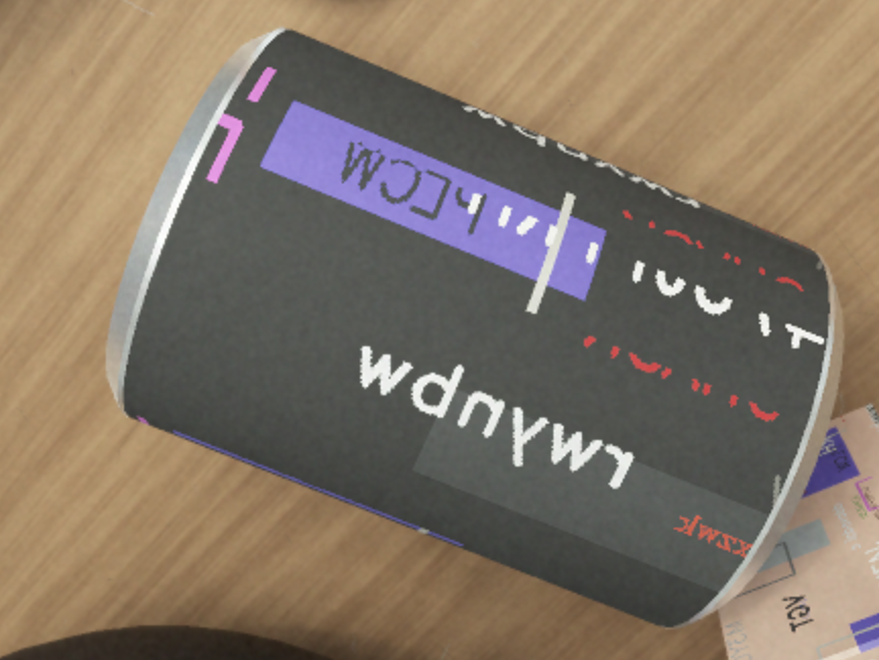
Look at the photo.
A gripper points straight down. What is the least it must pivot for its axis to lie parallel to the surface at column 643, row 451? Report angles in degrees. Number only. 82
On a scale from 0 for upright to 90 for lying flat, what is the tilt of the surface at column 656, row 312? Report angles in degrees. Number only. 49
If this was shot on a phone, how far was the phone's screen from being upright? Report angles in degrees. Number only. 67
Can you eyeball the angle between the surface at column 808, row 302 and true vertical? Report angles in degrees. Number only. 27
